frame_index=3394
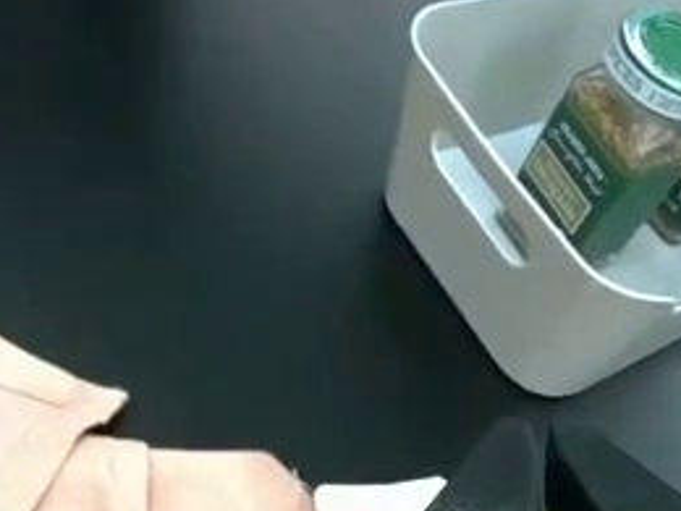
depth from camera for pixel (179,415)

28.8 cm.

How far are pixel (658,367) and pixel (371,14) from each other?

22.4 cm.

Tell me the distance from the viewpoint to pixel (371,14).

43.4 cm.

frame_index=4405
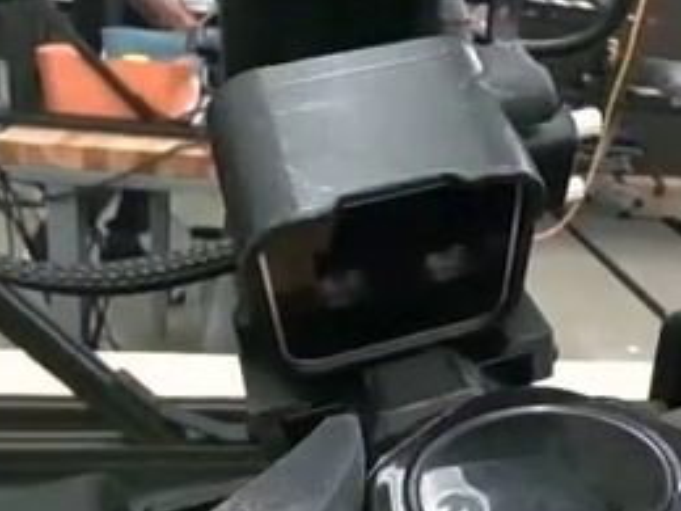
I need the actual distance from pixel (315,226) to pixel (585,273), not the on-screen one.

374.5 cm.

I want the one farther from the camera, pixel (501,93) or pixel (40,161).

Pixel (40,161).

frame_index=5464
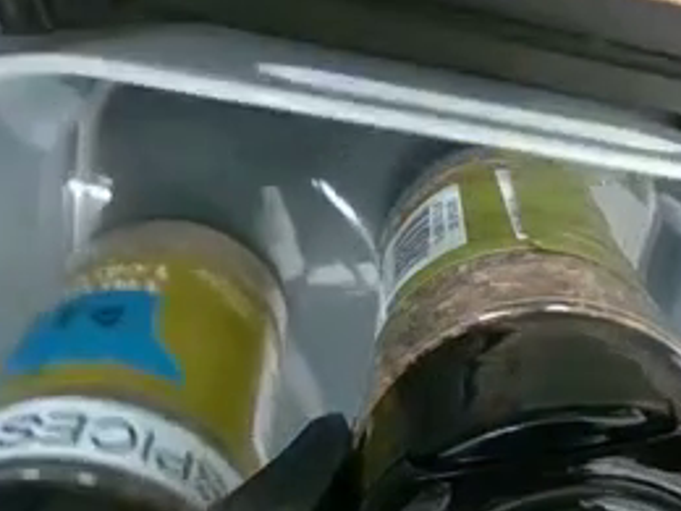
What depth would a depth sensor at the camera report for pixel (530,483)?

7.2 cm.

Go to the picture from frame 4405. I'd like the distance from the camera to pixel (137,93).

170.6 cm.

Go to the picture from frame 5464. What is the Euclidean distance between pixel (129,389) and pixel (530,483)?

6.1 cm.

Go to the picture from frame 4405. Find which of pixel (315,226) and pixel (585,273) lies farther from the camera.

Pixel (585,273).

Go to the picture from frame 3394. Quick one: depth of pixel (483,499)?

7.8 cm.

